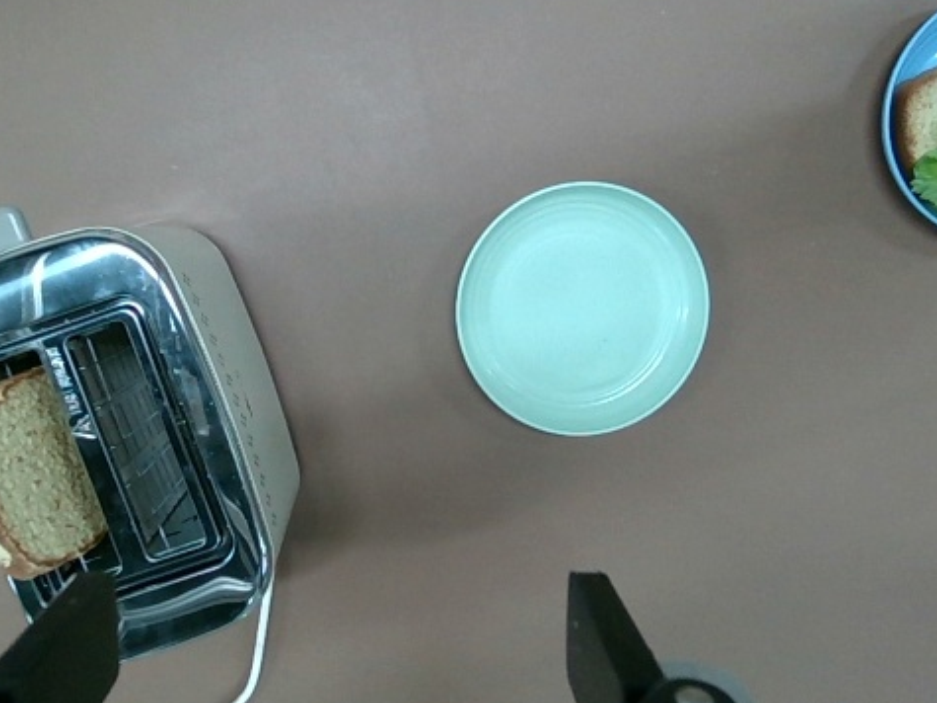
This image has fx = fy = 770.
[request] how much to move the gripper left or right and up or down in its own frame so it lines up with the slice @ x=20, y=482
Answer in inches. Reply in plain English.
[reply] To center the slice @ x=20, y=482 on the tool axis, the gripper moves 7 in left and 2 in down.
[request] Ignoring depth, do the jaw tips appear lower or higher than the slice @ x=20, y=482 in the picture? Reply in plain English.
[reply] The jaw tips are lower in the picture.
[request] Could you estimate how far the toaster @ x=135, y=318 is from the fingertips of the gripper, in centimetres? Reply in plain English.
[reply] From the end effector fingertips to the toaster @ x=135, y=318 it is 30 cm.
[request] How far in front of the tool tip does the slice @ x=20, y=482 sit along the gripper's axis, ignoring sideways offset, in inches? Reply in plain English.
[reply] The axial distance from the jaws to the slice @ x=20, y=482 is 9 in.
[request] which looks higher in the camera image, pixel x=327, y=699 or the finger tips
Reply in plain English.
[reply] The finger tips are higher in the camera image.
